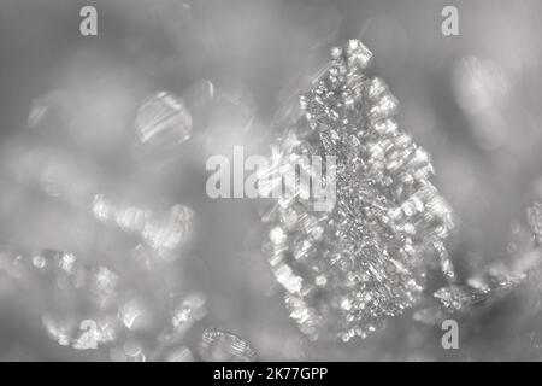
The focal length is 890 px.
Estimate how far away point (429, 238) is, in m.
0.07
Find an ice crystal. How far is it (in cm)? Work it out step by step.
Position in the image: (366, 209)
Opposite edges: (352, 40), (354, 334)
Size in pixels = √((354 - 352)² + (334 - 40)²) = 294 px
Physical size ≈ 2.4 cm
Depth = focal length · physical size / size in pixels = 890 · 2.4 / 294 = 7.3 cm
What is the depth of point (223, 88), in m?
0.07
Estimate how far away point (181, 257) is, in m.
0.07
